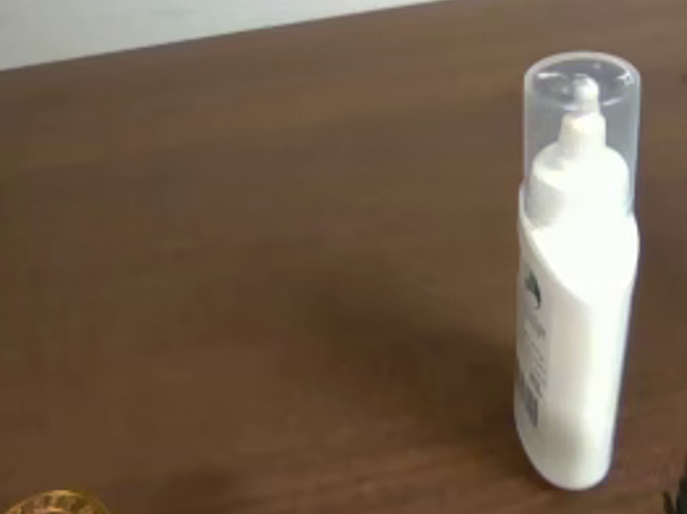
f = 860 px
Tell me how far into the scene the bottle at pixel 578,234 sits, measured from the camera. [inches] approximately 8.9 inches
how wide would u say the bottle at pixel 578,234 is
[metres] approximately 0.029 metres
